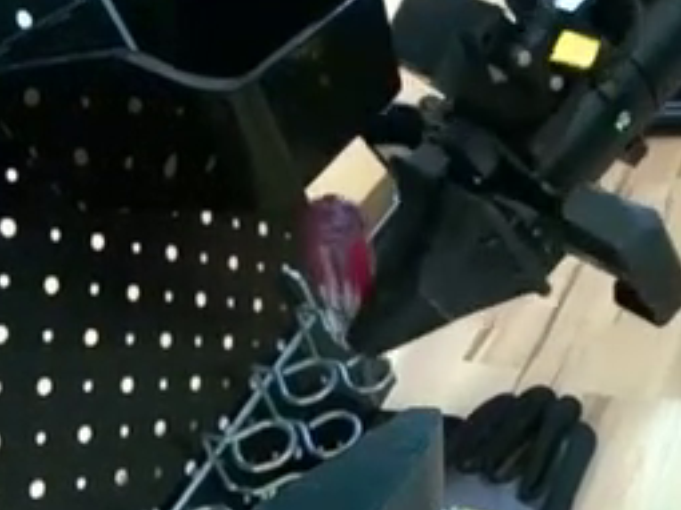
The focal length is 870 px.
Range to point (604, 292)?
Around 546 mm.
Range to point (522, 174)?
Around 333 mm.
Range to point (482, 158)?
Around 338 mm.
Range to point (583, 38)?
Around 323 mm.
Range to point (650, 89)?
Around 343 mm.
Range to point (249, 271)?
Around 417 mm.
